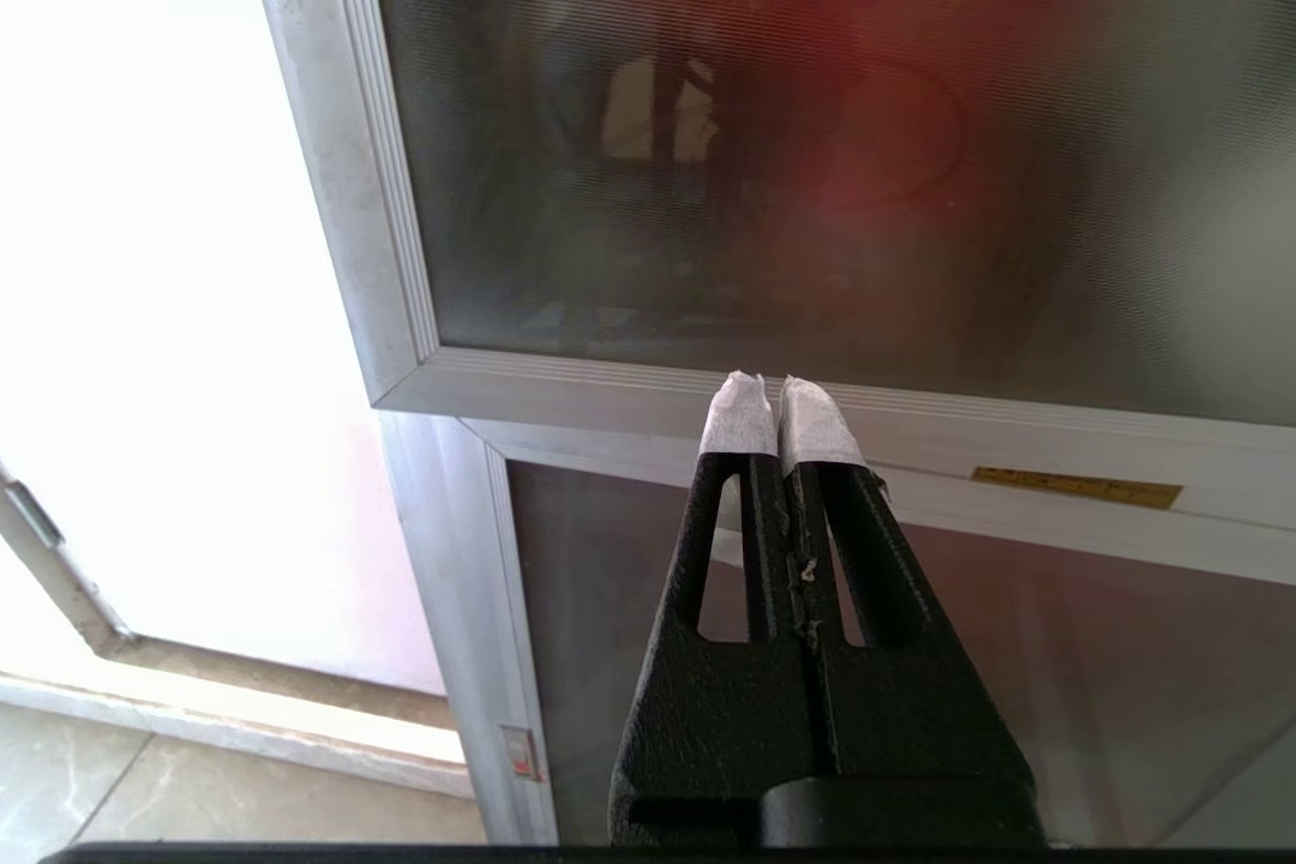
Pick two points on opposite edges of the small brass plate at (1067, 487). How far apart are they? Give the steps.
True size ≈ 9.9 cm
Edges: (971, 478), (1177, 498)
Size in the image = √((1177 - 971)² + (498 - 478)²) = 207 px
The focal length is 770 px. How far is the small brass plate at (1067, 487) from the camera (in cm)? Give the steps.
Distance from the camera = focal length × true size / size in the image = 770 × 9.9 / 207 = 36.8 cm
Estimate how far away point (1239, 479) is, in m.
0.366
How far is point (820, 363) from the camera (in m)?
0.387
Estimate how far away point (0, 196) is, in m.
0.567
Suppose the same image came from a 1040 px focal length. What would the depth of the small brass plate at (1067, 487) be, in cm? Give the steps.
Distance from the camera = focal length × true size / size in the image = 1040 × 9.9 / 207 = 49.7 cm
